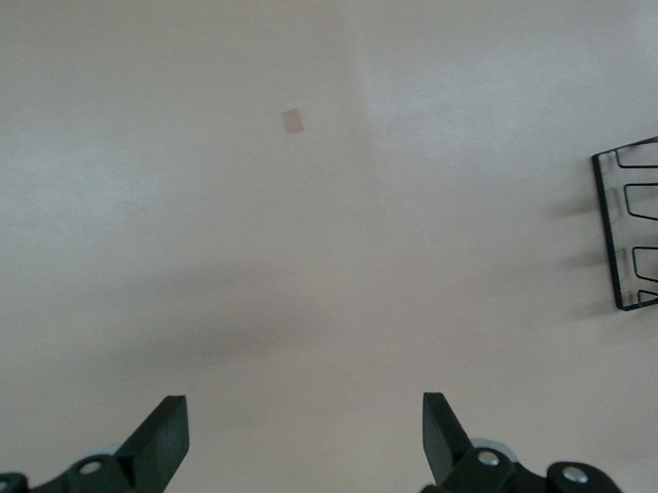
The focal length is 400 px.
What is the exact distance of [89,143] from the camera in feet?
1.73

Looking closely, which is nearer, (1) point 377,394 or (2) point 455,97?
(2) point 455,97

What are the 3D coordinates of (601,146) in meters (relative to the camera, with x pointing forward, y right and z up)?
(0.534, 0.365, 0.142)

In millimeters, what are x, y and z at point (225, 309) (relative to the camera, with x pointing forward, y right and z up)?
(565, -151, -83)

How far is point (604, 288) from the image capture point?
1.852 feet

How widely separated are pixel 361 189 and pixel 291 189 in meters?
0.10

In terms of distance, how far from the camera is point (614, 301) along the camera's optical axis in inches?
22.34

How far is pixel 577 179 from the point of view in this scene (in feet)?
1.77

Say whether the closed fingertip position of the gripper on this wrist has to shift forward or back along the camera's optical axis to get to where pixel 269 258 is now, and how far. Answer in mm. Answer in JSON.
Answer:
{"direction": "forward", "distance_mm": 390}

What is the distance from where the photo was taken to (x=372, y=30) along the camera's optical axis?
0.51 meters

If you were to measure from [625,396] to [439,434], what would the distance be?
63.9cm

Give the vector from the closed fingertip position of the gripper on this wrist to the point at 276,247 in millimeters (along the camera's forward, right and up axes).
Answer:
(387, -67, 68)

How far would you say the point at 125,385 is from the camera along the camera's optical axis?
22.86 inches

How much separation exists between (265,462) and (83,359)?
1.012 ft

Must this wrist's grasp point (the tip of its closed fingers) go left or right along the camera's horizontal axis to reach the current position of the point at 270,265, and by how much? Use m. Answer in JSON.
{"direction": "left", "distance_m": 0.075}

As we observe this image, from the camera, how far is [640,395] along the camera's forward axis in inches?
23.25

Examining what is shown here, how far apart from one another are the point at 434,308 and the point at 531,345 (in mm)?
155

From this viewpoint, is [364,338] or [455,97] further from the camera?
[364,338]

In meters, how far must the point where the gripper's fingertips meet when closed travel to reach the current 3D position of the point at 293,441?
0.49

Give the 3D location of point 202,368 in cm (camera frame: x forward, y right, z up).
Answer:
(57.8, -18.9, -17.1)

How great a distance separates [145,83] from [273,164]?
0.645ft

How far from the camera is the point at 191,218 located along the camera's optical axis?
1.787ft

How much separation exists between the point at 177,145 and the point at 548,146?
1.635 feet

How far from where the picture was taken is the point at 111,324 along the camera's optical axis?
0.57 meters
